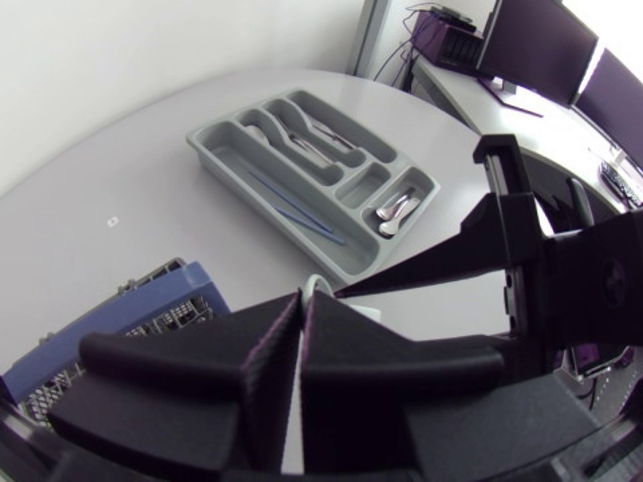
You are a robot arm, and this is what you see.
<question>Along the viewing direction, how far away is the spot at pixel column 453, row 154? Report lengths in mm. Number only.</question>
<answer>650</answer>
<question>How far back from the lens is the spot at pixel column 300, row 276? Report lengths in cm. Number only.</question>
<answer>39.9</answer>
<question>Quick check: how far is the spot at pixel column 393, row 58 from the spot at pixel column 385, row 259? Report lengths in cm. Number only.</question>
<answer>124.3</answer>
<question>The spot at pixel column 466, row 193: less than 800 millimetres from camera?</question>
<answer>yes</answer>
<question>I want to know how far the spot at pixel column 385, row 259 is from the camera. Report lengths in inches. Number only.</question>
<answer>15.8</answer>
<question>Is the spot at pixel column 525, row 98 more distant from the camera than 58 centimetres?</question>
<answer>yes</answer>
